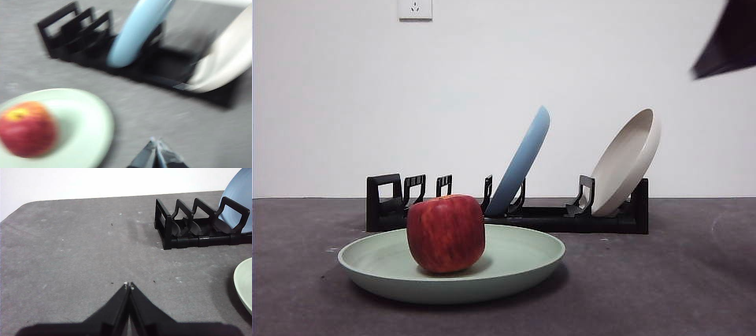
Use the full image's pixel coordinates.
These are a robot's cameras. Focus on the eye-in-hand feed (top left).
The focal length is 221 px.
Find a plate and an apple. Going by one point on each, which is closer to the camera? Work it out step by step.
Plate: at (81, 132), depth ≈ 34.3 cm
Apple: at (26, 129), depth ≈ 26.8 cm
Compare the depths: 26.8 < 34.3
Answer: apple
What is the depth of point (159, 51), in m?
0.477
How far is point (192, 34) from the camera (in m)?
0.551
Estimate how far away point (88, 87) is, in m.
0.419
